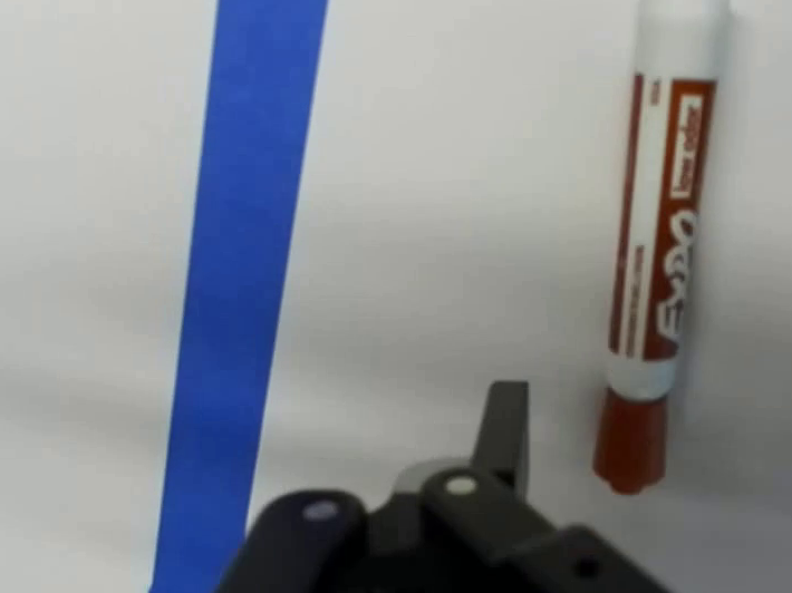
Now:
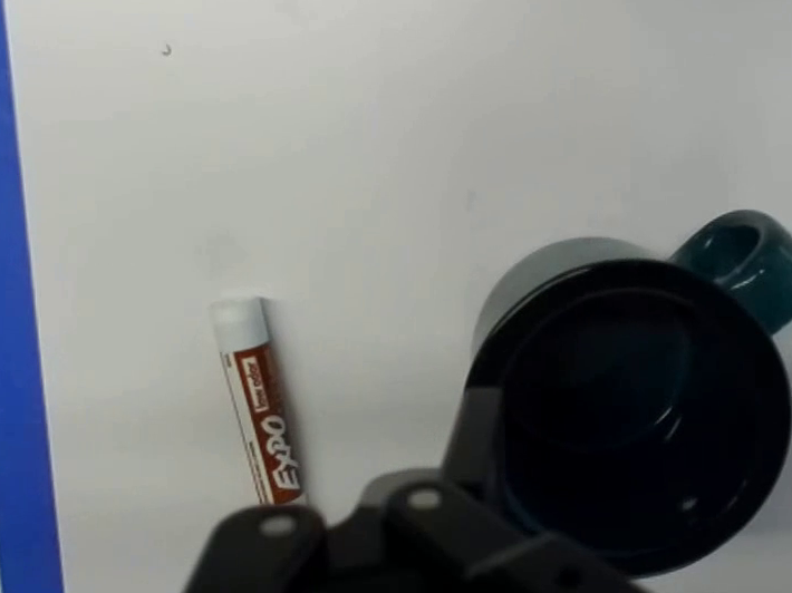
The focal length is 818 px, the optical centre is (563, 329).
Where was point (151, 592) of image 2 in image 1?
[392, 443]
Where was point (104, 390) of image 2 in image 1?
[416, 100]
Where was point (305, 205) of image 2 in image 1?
out of view
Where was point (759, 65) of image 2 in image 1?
out of view
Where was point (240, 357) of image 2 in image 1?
[680, 91]
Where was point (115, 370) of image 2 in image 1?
[443, 70]
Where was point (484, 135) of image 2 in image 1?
out of view
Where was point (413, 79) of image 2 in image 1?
out of view
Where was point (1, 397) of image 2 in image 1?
[251, 69]
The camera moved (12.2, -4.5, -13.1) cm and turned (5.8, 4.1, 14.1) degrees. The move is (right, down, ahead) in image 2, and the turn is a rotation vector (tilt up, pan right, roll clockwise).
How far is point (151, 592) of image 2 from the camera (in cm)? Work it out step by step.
In image 1: (392, 443)
Lens distortion: small
Without the rotation = (392, 443) rotated by (-5.8, -4.1, -14.1) degrees = (371, 578)
Parallax in x = 371 - 151 = 220 px
Pixels from centre = 371 - 563 = -192 px
Depth = (focal length * move right - pixels from centre * move ahead) / parallax = (818 * 12.2 - (-192) * (-13.1)) / 220 = (9979.6 - 2515.2) / 220 = 7464.4 / 220 = 33.9 cm
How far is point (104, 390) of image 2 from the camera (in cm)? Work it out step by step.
In image 1: (416, 100)
Lens distortion: small
Without the rotation = (416, 100) rotated by (-5.8, -4.1, -14.1) degrees = (317, 232)
Parallax in x = 317 - 104 = 213 px
Pixels from centre = 317 - 563 = -246 px
Depth = (focal length * move right - pixels from centre * move ahead) / parallax = (818 * 12.2 - (-246) * (-13.1)) / 213 = (9979.6 - 3222.6) / 213 = 6757 / 213 = 31.7 cm
